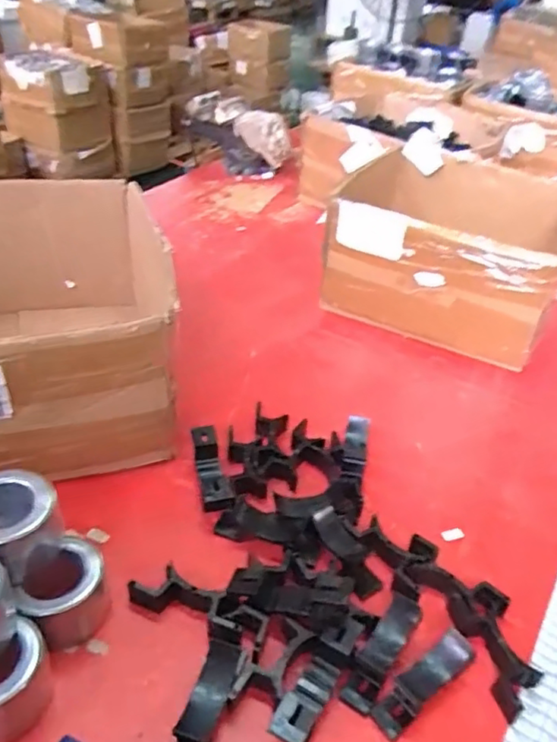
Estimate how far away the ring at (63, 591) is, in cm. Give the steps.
Opposite edges: (64, 534), (64, 650)
True size ≈ 9.0 cm
Size in pixels = 650 − 534 = 116 px
Focal length ≈ 590 px
Distance = focal length × true size / size in pixels = 590 × 9.0 / 116 = 45.8 cm
